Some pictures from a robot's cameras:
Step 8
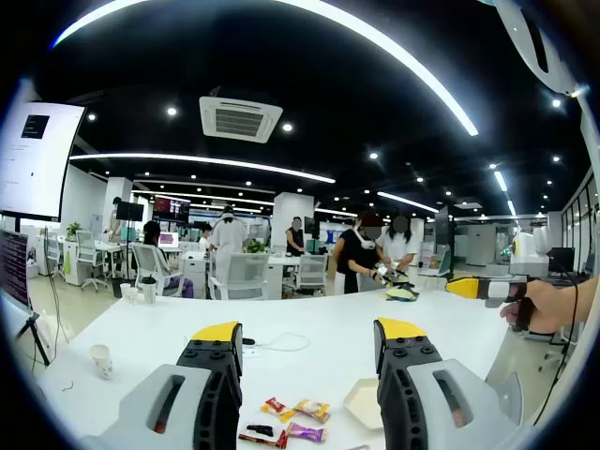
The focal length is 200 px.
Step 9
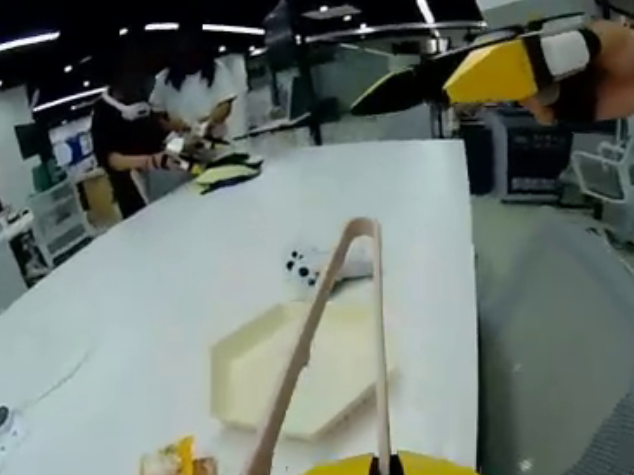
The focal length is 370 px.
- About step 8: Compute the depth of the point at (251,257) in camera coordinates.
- 5.9 feet
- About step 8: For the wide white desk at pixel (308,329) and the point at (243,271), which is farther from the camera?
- the point at (243,271)
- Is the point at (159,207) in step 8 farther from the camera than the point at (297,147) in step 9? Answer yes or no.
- yes
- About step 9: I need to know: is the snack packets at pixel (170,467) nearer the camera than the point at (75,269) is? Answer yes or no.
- yes
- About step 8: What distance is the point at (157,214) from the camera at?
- 7.4 feet
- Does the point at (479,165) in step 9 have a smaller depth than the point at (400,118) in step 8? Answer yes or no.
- no
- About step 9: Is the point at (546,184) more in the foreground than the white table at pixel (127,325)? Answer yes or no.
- no
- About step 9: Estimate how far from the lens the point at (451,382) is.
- 1.1 feet
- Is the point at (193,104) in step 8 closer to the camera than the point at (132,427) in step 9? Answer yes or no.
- no
